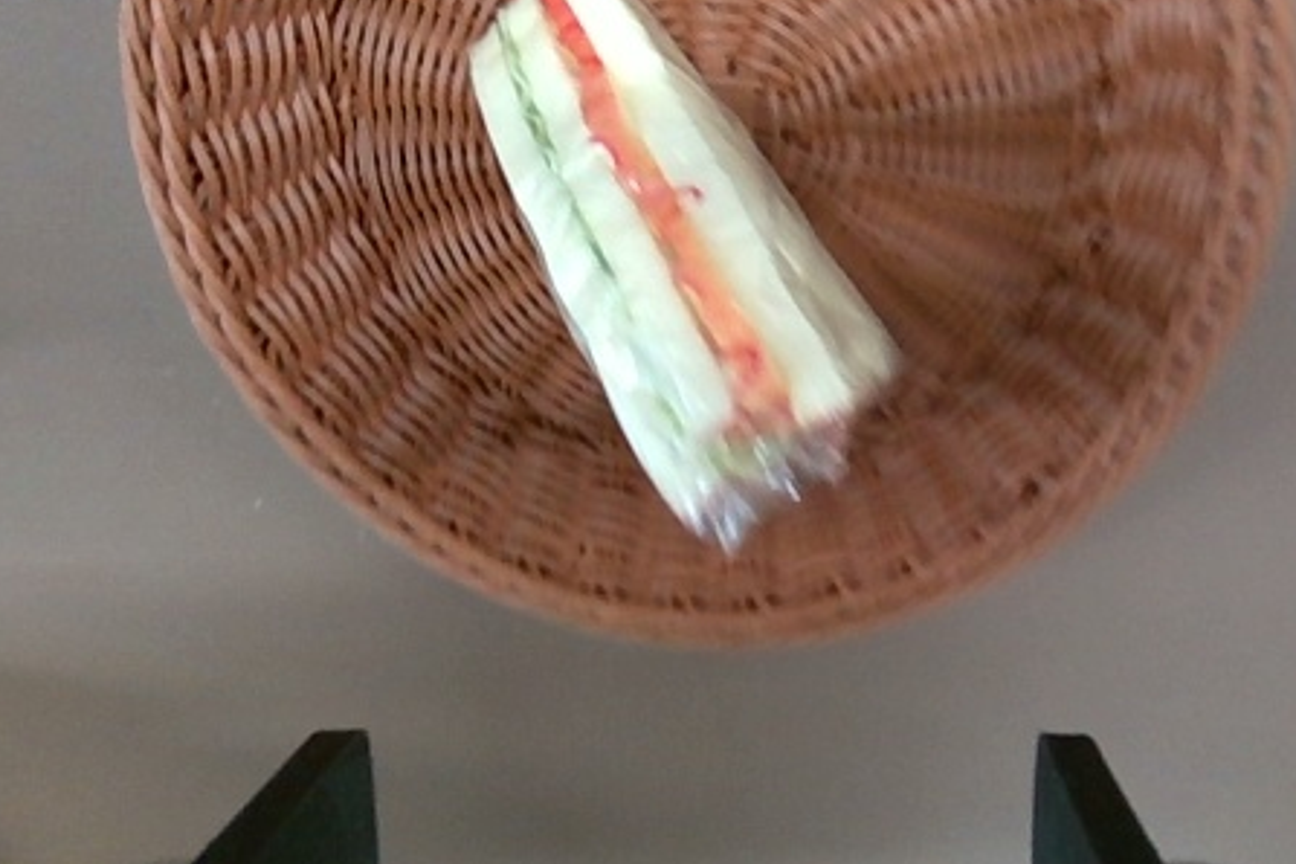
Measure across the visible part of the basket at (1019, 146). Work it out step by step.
Real span ≈ 29.0 cm
Opposite edges: (137, 159), (1288, 159)
Span in the image = 1288 − 137 = 1151 px
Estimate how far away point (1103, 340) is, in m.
0.321
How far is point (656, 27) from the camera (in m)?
0.284
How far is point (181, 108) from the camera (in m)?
0.281
